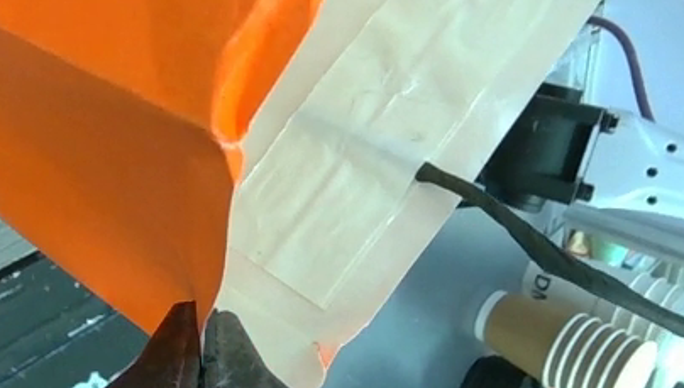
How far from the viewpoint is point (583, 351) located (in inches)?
30.68

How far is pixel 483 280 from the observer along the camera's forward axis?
0.832 metres

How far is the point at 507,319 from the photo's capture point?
2.740 ft

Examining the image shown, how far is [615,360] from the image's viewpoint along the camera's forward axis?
763 mm

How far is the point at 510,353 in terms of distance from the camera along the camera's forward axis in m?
0.833

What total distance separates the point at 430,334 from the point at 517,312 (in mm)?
114

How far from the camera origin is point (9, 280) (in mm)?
374

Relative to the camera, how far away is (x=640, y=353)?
0.768 m

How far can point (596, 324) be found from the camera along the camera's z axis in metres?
0.796

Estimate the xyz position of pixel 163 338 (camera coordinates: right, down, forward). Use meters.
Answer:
(-0.028, 0.023, 0.113)

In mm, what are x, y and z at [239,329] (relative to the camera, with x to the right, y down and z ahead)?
(-17, 23, 121)

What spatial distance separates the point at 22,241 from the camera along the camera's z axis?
373 millimetres

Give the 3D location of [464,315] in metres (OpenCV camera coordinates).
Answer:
(0.130, 0.134, 0.829)
